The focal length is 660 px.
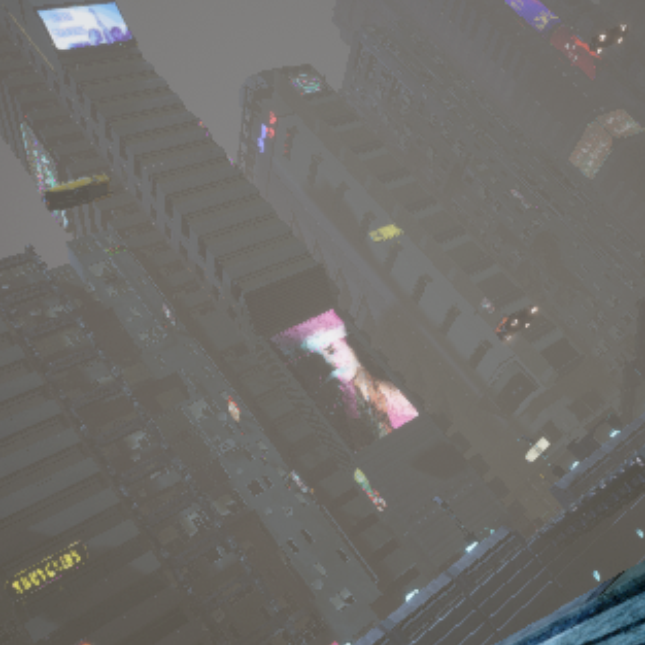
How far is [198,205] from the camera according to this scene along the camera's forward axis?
228 feet

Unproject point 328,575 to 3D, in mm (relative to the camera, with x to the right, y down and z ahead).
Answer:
(559, 20956, 52448)

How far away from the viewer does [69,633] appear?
44654 millimetres

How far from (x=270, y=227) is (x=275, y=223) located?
39.7 inches

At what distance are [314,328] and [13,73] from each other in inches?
1813

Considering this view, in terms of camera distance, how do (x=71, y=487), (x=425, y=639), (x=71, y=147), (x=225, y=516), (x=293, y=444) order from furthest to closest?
(x=71, y=147) > (x=293, y=444) > (x=225, y=516) > (x=71, y=487) > (x=425, y=639)

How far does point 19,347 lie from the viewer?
57.5 m

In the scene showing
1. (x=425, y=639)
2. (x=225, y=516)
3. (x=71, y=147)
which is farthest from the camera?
(x=71, y=147)

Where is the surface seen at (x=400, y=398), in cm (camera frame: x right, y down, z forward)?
(824, 808, 6720)

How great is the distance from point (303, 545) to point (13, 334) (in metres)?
31.4

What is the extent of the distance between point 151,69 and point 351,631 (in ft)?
212

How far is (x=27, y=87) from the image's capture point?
84785 millimetres

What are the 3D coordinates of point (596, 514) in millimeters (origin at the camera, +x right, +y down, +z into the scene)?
(17429, 12202, 39012)

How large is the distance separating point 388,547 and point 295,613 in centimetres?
1081

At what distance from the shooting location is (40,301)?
6424 cm

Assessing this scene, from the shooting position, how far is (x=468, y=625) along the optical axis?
1549 inches

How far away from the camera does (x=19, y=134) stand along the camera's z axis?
290ft

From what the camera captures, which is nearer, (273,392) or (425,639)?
(425,639)

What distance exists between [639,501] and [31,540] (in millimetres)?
44937

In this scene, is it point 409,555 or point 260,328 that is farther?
point 260,328

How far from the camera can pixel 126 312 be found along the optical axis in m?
65.3

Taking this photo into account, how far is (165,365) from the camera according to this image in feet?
205

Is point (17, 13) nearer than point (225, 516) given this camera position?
No
